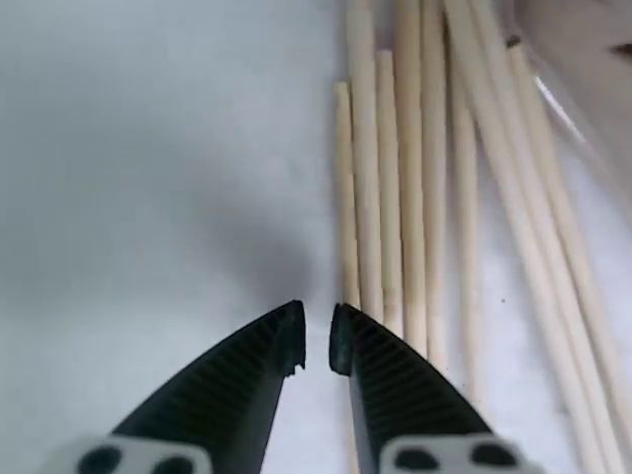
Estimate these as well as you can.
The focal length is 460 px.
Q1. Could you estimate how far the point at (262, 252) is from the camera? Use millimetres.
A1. 156

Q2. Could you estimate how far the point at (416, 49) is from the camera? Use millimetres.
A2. 139

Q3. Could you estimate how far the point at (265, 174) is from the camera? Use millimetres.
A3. 149

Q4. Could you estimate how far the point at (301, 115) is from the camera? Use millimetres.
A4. 145

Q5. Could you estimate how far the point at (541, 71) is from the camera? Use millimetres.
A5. 143

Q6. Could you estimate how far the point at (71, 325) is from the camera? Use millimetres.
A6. 157

